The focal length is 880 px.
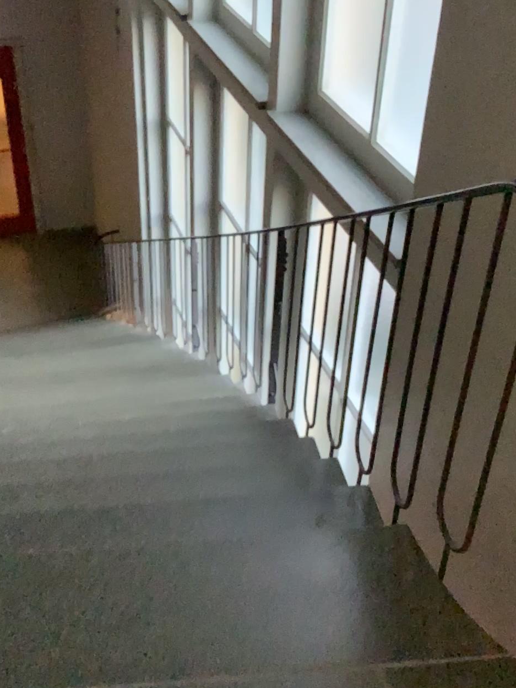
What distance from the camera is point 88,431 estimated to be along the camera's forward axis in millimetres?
3506

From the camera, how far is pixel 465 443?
8.52ft

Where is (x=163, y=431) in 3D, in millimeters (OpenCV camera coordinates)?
(-372, 341, 3456)

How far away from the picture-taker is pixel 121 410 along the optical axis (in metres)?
3.96

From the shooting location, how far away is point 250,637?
5.85ft

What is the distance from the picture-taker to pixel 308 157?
3.98 meters

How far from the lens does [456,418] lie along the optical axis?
2.35m

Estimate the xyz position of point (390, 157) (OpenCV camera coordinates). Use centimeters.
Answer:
(52, -73, 353)

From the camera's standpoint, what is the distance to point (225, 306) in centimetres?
484

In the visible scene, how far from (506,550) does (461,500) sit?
21cm

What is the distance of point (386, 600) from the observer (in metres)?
1.89

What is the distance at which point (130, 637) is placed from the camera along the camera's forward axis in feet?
5.80

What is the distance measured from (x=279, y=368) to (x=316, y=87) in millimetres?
1306

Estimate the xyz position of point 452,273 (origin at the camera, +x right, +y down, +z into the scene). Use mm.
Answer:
(563, -203, 2587)

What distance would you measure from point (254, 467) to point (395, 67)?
1.67 meters
